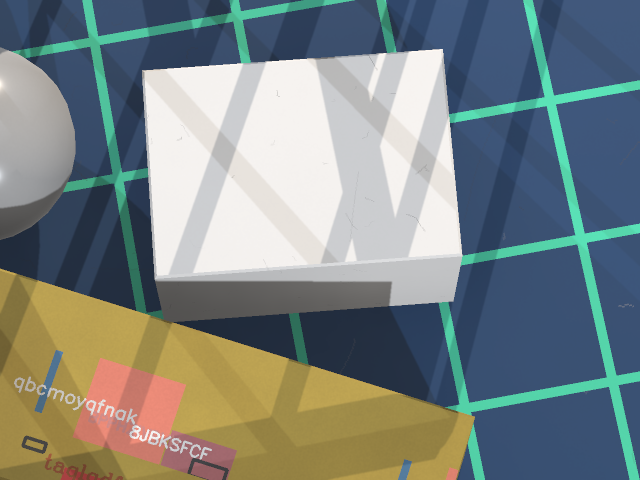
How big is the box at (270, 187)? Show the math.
Real size: about 9.9 cm
Endpoints: (150, 196), (454, 174)
Size in pixels = sqrt((454 - 150)^2 + (196 - 174)^2) = 305 px
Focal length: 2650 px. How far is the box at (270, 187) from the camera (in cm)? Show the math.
Distance = focal length * real size / size in pixels = 2650 * 9.9 / 305 = 86.0 cm
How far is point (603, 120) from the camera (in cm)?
92.9
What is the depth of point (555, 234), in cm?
91.7
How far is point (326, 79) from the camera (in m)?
0.869
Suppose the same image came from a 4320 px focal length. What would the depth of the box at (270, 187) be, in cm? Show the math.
Distance = focal length * real size / size in pixels = 4320 * 9.9 / 305 = 140.2 cm
